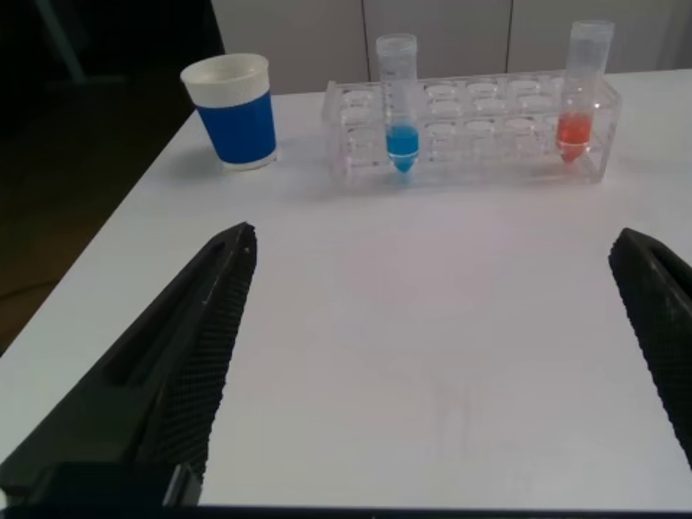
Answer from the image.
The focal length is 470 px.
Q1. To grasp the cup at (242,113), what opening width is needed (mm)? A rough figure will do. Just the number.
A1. 63

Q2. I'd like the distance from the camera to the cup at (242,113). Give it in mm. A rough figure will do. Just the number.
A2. 420

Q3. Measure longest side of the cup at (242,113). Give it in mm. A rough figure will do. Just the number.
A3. 107

